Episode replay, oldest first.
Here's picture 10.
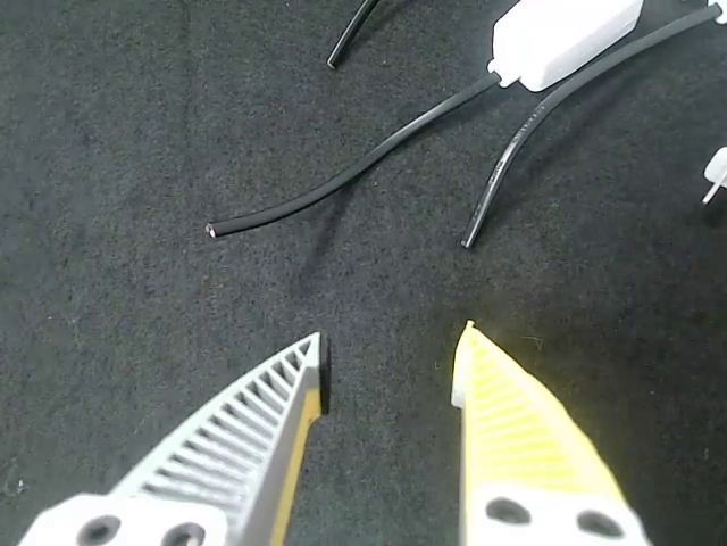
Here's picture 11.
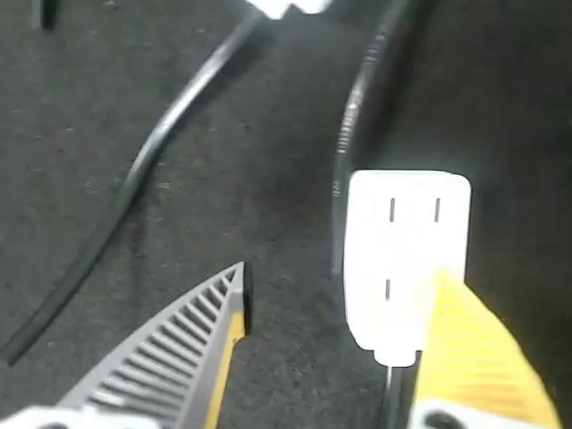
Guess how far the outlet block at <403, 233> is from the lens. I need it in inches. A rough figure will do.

5

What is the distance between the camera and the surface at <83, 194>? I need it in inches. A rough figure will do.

6

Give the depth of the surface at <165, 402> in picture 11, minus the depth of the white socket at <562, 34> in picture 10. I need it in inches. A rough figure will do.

-4

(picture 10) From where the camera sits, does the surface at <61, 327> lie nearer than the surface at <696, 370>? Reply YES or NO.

NO

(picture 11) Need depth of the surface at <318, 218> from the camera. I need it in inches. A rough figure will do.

6

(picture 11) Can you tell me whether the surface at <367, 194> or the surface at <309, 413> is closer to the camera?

surface at <367, 194>

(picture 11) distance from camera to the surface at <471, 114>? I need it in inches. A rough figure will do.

5

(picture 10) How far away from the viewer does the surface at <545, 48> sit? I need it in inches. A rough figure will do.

7

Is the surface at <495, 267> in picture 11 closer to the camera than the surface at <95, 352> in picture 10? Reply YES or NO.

YES

